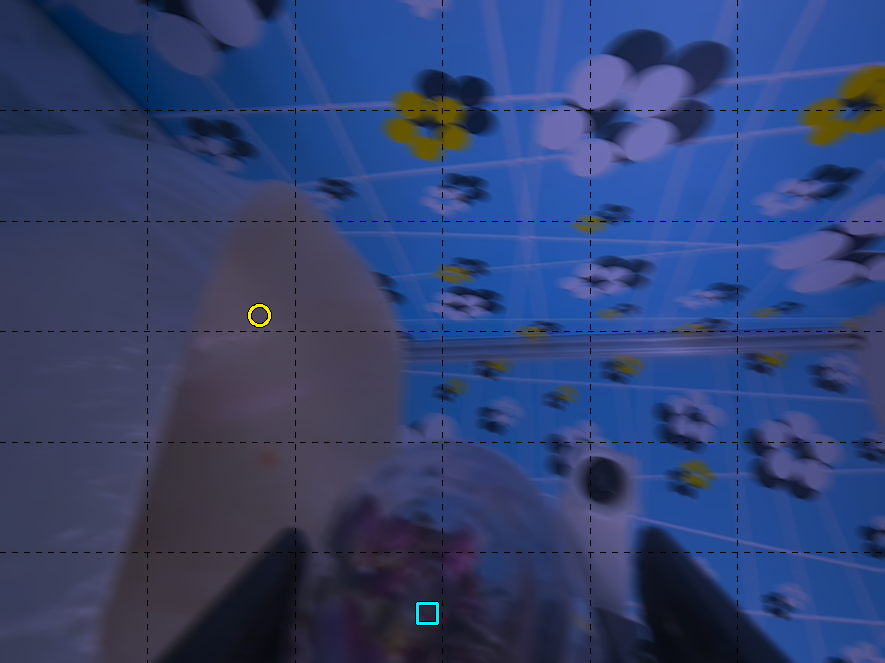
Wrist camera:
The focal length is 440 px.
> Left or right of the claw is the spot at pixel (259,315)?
Left
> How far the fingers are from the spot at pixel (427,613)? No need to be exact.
Roughly 2 cm
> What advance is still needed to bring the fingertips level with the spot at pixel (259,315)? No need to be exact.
Roughly 17 cm
